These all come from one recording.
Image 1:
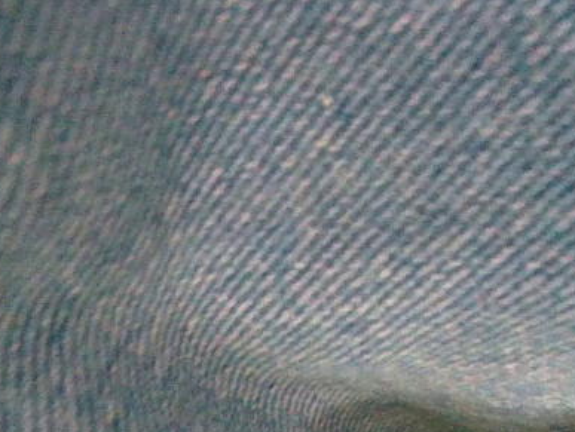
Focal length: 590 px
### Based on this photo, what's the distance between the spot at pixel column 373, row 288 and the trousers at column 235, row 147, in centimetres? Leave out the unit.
2.2

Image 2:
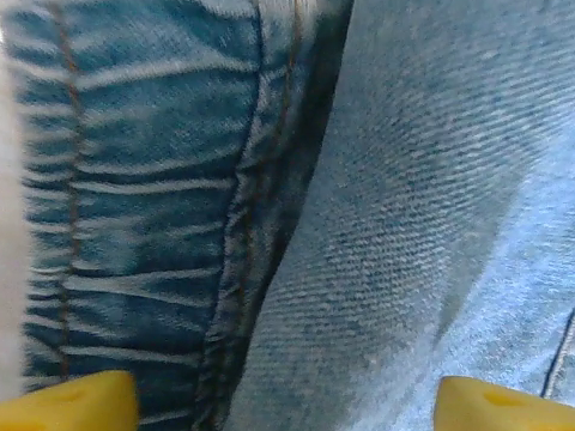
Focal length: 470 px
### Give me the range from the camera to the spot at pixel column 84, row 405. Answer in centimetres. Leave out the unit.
7.4

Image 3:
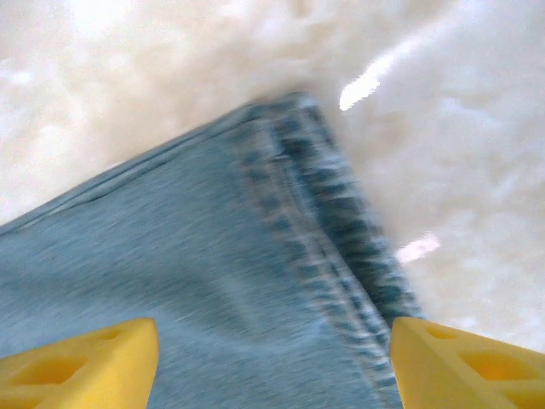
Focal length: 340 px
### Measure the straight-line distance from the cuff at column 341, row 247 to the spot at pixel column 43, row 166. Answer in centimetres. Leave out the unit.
15.3

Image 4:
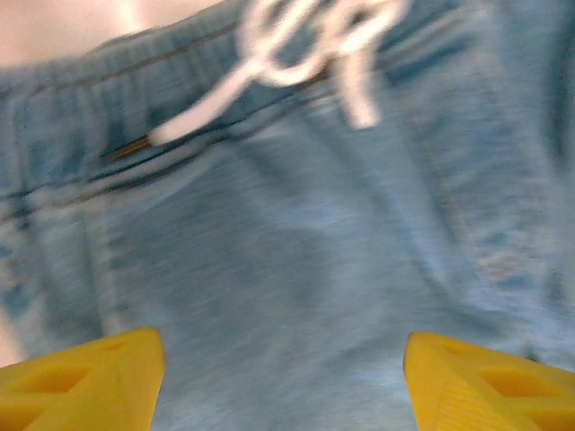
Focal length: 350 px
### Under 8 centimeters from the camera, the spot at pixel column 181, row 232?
no

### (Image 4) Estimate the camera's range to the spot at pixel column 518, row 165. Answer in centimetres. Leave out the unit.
21.9

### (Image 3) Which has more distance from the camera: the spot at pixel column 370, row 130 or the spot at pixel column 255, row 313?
spot at pixel column 255, row 313

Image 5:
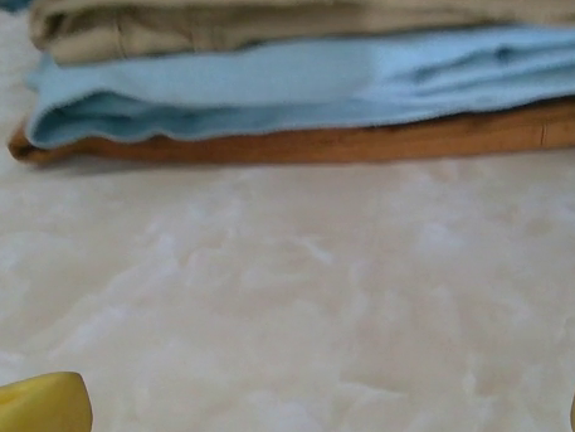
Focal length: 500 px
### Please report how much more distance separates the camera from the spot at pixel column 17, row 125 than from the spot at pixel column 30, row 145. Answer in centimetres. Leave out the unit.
3.9

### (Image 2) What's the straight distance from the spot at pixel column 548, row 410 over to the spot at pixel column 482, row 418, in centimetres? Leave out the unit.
1.1

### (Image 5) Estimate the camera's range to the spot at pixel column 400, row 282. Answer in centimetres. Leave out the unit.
18.6

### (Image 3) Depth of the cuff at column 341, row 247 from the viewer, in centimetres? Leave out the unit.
16.0

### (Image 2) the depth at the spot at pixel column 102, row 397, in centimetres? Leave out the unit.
7.8

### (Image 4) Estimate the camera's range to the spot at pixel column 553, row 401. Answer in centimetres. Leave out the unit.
5.9

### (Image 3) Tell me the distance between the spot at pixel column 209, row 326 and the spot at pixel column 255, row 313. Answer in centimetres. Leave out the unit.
2.8

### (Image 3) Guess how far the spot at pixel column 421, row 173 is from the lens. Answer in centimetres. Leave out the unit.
15.0

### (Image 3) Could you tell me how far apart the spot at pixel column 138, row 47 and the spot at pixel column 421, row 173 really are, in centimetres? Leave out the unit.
13.8

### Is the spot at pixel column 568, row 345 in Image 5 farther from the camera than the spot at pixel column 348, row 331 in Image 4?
no

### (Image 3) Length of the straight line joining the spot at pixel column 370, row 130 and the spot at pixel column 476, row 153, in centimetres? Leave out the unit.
4.8

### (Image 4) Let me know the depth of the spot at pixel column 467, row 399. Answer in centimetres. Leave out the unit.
6.5

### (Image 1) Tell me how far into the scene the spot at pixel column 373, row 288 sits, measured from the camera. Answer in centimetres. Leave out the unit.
6.6

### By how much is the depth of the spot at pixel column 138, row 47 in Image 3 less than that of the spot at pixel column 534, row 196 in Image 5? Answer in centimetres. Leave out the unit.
6.2

